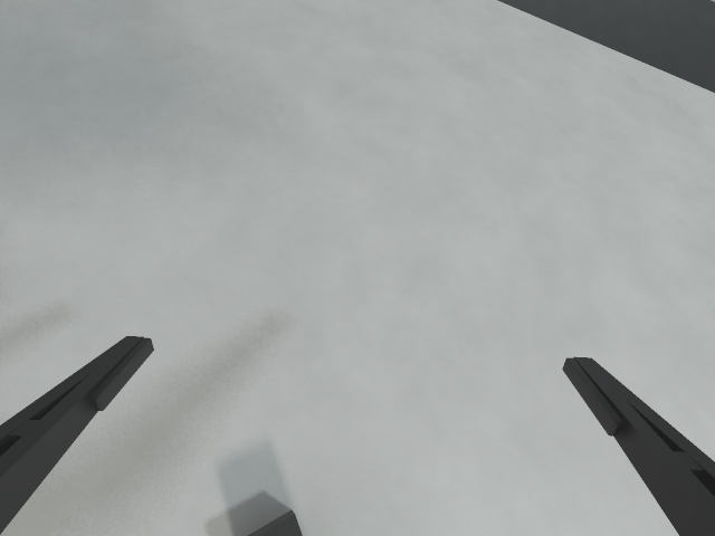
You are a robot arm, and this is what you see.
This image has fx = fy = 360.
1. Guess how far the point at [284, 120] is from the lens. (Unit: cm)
~26.1 centimetres
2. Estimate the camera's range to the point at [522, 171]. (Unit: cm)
~29.5 centimetres
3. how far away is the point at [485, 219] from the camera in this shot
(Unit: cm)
~25.8 centimetres
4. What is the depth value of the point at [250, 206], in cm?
~21.8 centimetres
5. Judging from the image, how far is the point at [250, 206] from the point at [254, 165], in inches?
~1.3 inches
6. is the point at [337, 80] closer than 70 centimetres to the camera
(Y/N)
Y
